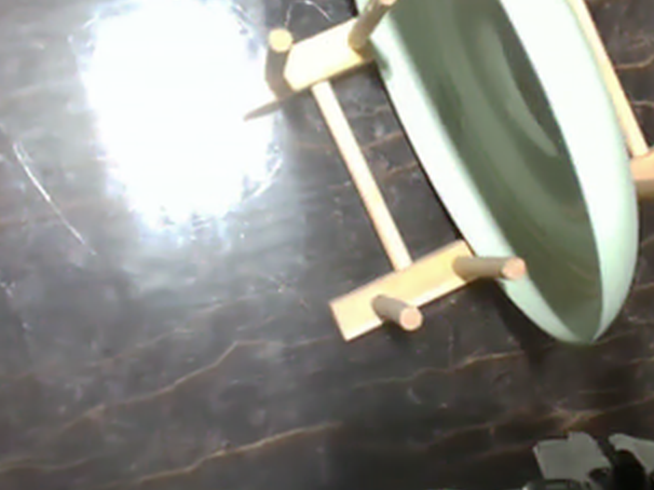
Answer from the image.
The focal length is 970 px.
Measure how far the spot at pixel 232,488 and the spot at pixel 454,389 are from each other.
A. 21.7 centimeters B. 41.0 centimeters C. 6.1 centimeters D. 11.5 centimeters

D. 11.5 centimeters

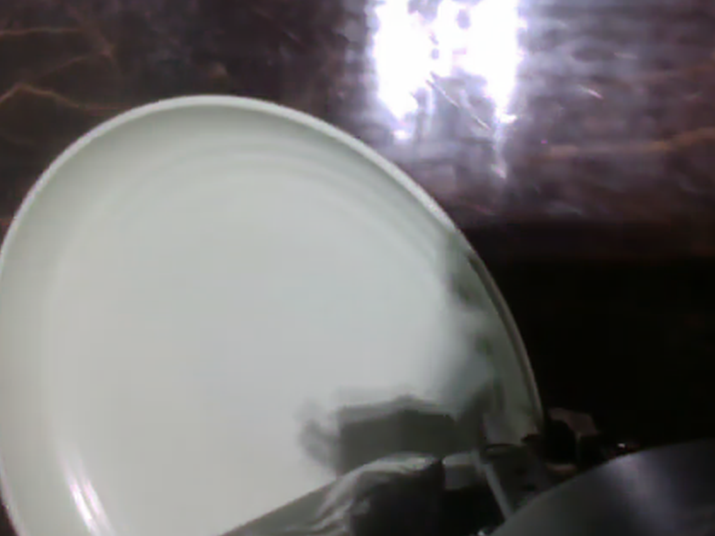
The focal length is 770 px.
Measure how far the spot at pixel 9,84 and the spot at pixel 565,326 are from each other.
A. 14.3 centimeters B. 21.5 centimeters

B. 21.5 centimeters

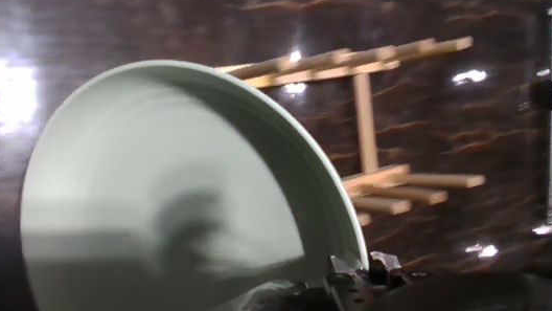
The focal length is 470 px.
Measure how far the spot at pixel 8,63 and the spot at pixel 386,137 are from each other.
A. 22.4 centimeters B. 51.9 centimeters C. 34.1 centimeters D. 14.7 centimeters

C. 34.1 centimeters

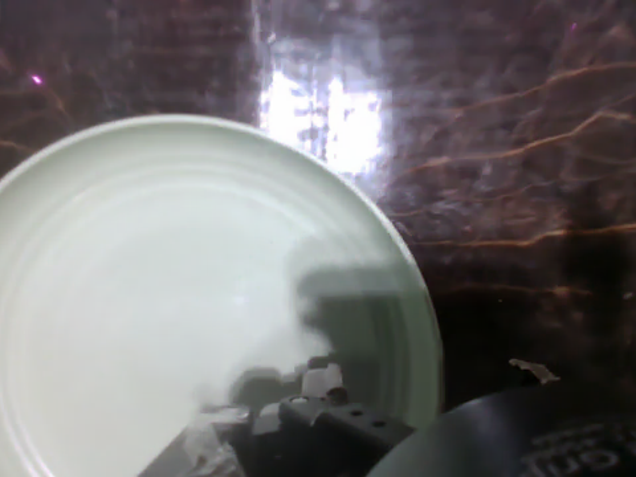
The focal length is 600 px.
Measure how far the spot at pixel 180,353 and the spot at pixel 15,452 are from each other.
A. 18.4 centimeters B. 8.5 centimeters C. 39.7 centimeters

B. 8.5 centimeters

